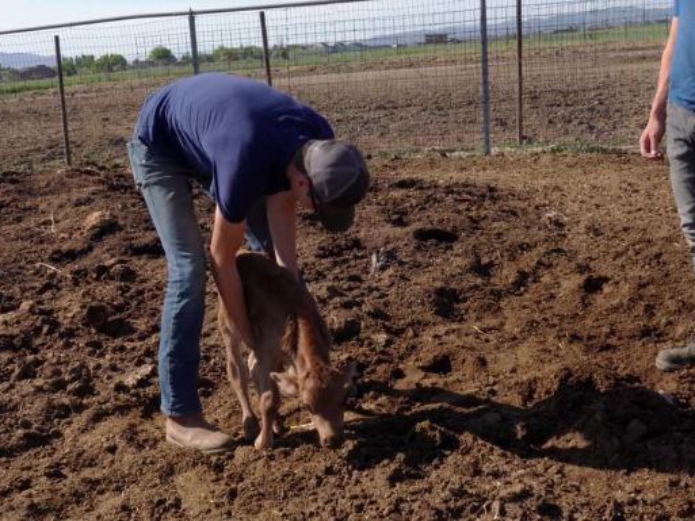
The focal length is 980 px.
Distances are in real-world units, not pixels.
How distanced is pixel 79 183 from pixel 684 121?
7.45 meters

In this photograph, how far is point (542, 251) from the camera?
7.74 meters

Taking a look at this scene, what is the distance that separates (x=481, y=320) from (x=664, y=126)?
1.80 metres

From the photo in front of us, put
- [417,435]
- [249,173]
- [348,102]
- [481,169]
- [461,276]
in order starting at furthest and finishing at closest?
1. [348,102]
2. [481,169]
3. [461,276]
4. [417,435]
5. [249,173]

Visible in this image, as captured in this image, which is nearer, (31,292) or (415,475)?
(415,475)

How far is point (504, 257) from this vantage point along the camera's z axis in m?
7.65

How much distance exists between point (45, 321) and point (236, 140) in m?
3.25

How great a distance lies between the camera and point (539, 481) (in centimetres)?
422

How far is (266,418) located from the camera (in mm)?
4714

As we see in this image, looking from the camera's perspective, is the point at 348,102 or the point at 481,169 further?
the point at 348,102

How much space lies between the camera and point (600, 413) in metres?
4.70

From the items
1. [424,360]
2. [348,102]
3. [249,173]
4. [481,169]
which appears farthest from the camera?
[348,102]

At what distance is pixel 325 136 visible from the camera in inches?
166

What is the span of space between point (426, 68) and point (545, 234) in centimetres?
1913

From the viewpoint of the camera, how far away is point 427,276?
23.7 feet

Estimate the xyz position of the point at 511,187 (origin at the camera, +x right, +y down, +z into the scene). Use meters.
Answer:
(1.69, -0.75, 10.09)

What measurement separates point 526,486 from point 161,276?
13.8 ft

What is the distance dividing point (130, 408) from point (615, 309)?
3.19m

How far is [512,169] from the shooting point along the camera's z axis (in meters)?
11.6

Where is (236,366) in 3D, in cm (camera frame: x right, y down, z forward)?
(-57, 55, 503)

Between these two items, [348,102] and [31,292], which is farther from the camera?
[348,102]

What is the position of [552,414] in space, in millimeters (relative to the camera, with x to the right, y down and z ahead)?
(1013, 765, 4852)

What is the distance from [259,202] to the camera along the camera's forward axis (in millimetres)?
4933
